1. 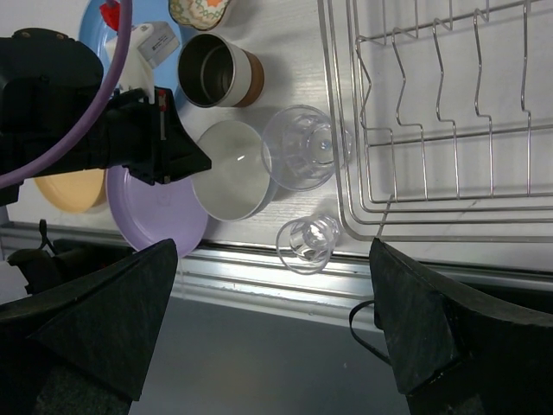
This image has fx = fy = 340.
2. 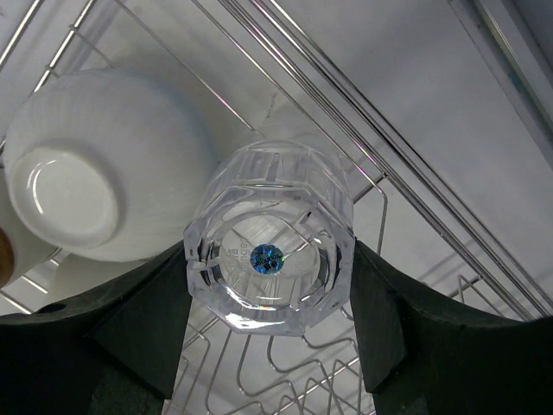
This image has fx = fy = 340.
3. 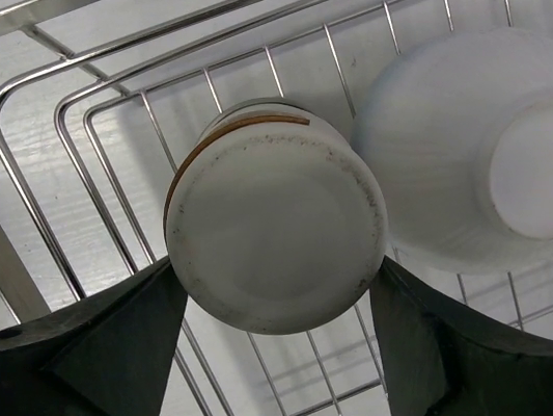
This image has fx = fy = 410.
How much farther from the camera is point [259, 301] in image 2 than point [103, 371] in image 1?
4.2 cm.

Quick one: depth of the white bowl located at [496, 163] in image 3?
14.1 cm.

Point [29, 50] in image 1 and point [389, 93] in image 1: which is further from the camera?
Point [389, 93] in image 1.

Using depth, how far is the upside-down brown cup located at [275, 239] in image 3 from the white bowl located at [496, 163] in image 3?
8.6 cm.

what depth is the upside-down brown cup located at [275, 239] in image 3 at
11.5 cm.

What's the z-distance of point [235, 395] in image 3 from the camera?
25.5 cm.

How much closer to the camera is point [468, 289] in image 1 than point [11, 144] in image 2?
6.2 cm.

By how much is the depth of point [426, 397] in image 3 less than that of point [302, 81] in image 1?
32.3 cm.

